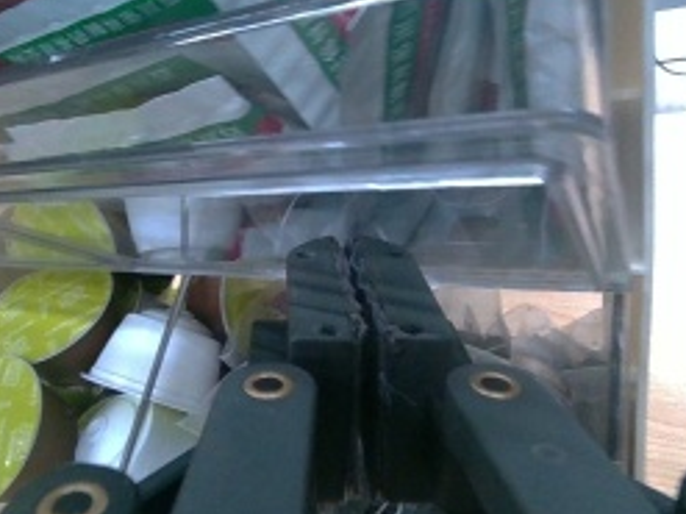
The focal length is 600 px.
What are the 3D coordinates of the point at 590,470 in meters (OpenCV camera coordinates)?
(0.024, 0.021, 0.061)

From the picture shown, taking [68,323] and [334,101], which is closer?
[334,101]

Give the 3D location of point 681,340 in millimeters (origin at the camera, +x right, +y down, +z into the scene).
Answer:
(147, 36, 275)

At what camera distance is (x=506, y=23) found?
0.105 m

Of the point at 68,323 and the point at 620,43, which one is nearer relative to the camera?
the point at 620,43

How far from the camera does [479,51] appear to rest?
11.1cm

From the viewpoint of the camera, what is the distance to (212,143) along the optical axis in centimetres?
9.2

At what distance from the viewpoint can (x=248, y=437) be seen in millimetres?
63

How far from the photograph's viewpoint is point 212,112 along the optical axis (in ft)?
0.297

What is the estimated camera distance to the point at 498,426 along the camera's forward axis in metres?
0.067

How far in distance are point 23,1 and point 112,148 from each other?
0.150 feet

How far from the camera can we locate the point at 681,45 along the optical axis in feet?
5.841

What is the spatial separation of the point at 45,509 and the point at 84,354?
17.3cm

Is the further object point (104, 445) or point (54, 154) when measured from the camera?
point (104, 445)

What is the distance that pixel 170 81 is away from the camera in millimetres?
106

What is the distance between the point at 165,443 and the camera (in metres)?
0.203

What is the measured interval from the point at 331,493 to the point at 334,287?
0.030 metres

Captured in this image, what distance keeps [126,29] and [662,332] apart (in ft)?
0.853

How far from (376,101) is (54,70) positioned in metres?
0.059

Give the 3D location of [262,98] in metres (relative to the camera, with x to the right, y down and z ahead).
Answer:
(-0.013, -0.025, 0.094)

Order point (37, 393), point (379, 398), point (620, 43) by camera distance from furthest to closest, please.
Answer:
point (37, 393) → point (620, 43) → point (379, 398)

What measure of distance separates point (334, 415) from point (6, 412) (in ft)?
0.535

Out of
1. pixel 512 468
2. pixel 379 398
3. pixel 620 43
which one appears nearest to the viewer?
pixel 512 468
